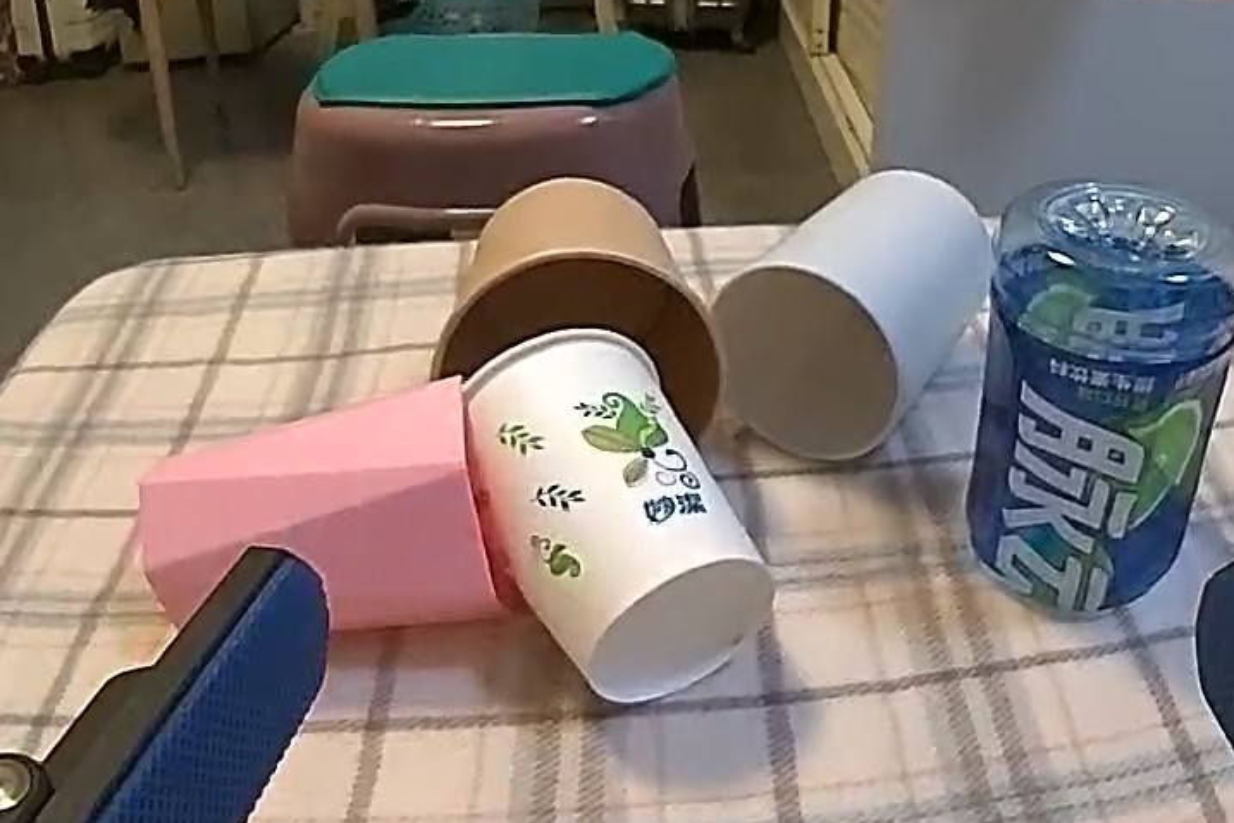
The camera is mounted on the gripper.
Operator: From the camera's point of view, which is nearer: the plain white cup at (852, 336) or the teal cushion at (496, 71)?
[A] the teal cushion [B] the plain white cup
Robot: [B]
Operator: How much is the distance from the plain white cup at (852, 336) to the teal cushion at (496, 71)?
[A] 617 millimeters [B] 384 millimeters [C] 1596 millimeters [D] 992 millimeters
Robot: [A]
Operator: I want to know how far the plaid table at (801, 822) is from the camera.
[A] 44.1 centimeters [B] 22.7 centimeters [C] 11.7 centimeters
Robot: [B]
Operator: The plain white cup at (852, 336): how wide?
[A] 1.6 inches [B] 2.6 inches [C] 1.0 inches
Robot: [B]
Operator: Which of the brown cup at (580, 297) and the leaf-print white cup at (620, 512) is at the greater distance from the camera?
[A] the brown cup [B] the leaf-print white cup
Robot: [A]
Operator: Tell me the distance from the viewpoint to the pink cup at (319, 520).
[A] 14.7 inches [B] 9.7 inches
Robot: [B]
